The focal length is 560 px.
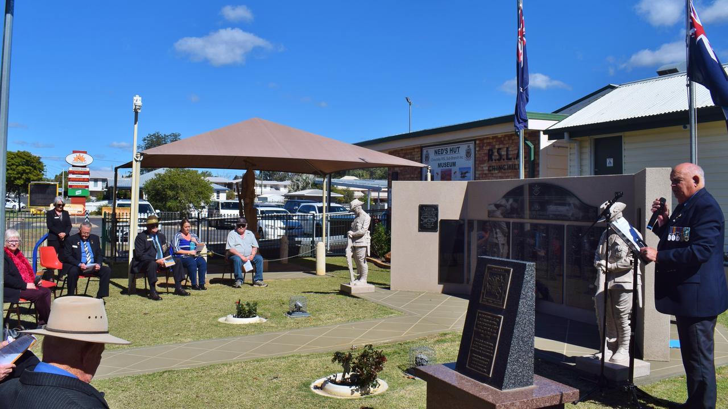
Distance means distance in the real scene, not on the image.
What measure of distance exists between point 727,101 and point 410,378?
227 inches

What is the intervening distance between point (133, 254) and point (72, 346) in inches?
348

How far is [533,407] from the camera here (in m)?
3.83

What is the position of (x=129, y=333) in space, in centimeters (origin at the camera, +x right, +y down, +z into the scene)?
(-326, 180, 773)

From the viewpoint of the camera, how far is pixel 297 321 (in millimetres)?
8570

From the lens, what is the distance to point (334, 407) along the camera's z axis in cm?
504

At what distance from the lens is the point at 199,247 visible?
11742 mm

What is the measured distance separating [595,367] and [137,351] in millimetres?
5327

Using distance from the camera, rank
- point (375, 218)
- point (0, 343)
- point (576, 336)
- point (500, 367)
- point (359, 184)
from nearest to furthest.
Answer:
point (0, 343) → point (500, 367) → point (576, 336) → point (375, 218) → point (359, 184)

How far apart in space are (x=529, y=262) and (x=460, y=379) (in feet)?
3.36

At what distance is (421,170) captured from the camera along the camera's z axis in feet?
61.4

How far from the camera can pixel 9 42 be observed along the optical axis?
488cm

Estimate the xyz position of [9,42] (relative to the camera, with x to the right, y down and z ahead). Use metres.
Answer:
(-3.10, -1.42, 4.88)

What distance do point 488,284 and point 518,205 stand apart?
6.01 meters

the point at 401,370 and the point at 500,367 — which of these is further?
the point at 401,370

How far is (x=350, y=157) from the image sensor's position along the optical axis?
14.2 metres

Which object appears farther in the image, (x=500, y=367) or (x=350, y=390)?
(x=350, y=390)

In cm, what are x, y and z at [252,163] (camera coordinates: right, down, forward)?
(-310, -113, 1544)

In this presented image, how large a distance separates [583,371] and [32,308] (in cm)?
874

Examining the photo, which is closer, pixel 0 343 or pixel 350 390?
pixel 0 343

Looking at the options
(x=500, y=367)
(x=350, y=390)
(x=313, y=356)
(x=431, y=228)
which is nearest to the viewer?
(x=500, y=367)

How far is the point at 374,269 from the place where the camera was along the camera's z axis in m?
15.6

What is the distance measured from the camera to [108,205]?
1844 inches
